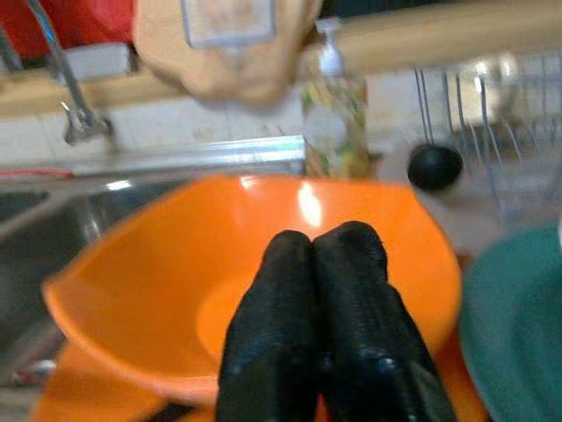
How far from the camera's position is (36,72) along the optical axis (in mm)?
703

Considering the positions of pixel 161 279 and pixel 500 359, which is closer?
pixel 500 359

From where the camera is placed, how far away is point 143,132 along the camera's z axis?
639 mm

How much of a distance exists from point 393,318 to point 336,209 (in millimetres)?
192

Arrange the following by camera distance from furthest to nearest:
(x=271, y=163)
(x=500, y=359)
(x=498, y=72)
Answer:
(x=271, y=163), (x=498, y=72), (x=500, y=359)

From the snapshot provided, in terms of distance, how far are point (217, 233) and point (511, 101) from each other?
1.115 feet

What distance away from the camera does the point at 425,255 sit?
0.18m

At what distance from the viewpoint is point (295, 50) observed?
0.53 m

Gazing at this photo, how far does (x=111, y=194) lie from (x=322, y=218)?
43.6 cm

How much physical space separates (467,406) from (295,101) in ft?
1.59

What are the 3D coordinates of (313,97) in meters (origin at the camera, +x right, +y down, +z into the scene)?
(0.040, -0.132, 0.427)

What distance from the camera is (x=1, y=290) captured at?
0.45 metres

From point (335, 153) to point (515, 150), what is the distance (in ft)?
0.64

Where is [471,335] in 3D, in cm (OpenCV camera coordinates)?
(8.6, 5.8, 15.8)

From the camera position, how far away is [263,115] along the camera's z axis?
22.75 inches

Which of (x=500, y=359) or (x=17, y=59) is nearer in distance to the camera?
(x=500, y=359)

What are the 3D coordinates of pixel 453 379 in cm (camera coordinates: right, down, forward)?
(7.7, 7.6, 15.6)

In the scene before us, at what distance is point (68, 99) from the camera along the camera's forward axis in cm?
64.7

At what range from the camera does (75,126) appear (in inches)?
22.77

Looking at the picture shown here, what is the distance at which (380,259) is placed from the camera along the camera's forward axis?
8.5cm

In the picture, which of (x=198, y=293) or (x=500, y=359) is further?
(x=198, y=293)

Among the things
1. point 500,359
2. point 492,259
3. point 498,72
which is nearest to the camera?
point 500,359
